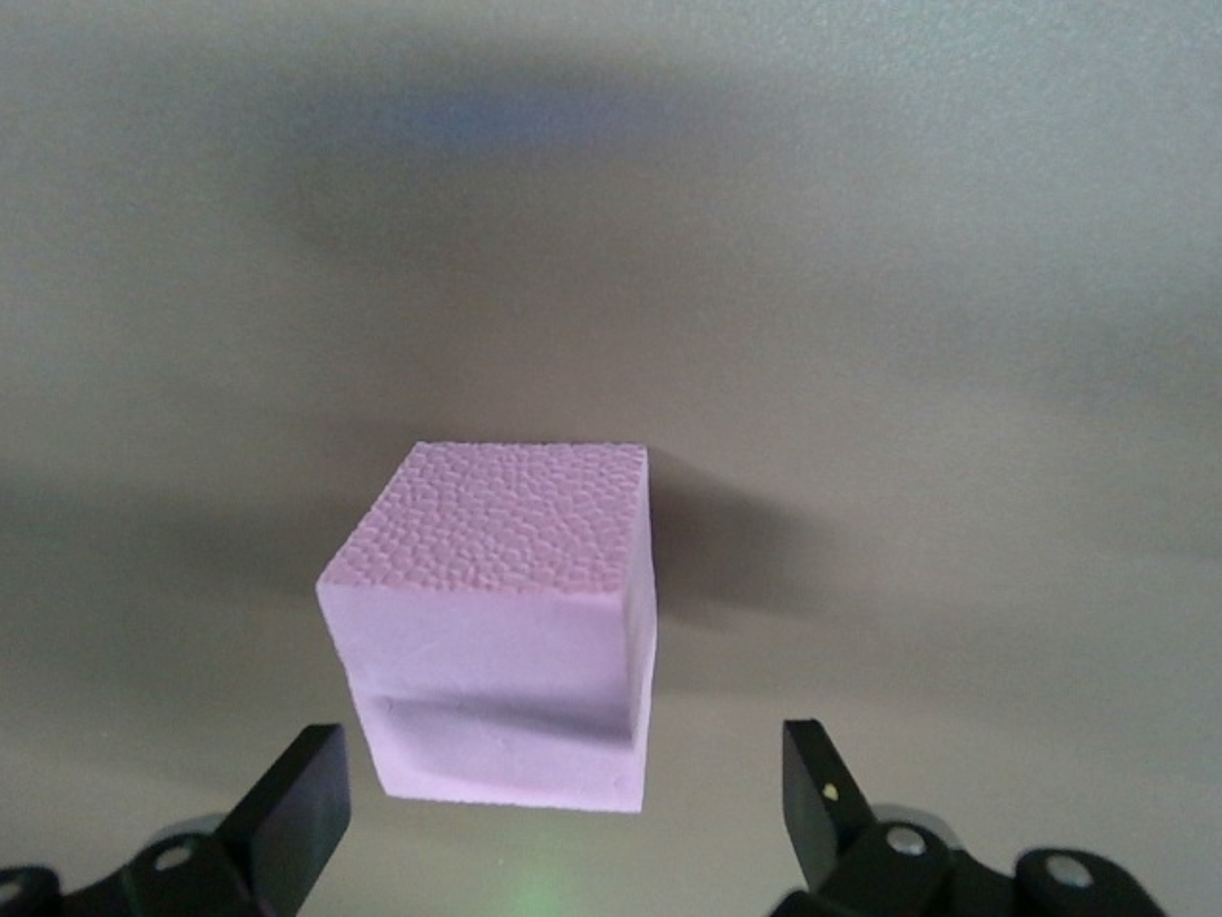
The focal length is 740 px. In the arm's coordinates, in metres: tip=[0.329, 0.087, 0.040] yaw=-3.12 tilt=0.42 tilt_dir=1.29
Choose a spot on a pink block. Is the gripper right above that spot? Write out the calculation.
Pink block: at (489, 606)
Spot straight below the gripper: (566, 730)
Offset right in the picture ≈ -0.009 m
Offset up in the picture ≈ 0.049 m
Picture right, in the arm's axes = (cos(yaw), sin(yaw)) = (cos(-3.12), sin(-3.12)) = (-1.000, -0.022)
Picture up, in the arm's axes = (-sin(yaw), cos(yaw)) = (0.022, -1.000)
Move = offset right × picture right + offset up × picture up = -0.009 × (-1.000, -0.022) + 0.049 × (0.022, -1.000) = (0.010, -0.049) m
New position = tip + move = (0.329, 0.087) + (0.010, -0.049) = (0.339, 0.038) m
Distance to move = √(0.010² + (-0.049)²) = 0.050 m
Lined up (within 0.02 m)? 0.050 ≥ 0.02, so no
